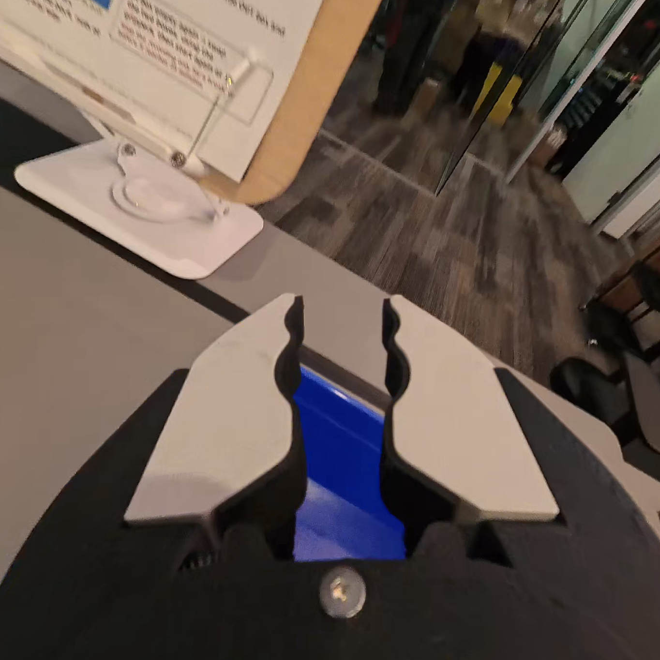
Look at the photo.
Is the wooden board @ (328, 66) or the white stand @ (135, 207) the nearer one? the wooden board
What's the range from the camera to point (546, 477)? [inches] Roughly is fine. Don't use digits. three inches
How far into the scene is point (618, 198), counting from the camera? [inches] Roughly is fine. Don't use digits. one hundred thirty-two inches
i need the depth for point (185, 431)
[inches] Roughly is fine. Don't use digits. three inches
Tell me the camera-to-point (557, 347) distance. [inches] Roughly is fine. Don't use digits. seventy-seven inches
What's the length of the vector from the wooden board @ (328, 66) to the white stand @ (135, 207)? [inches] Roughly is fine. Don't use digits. eleven inches
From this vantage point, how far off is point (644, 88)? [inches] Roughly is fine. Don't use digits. one hundred thirty-six inches
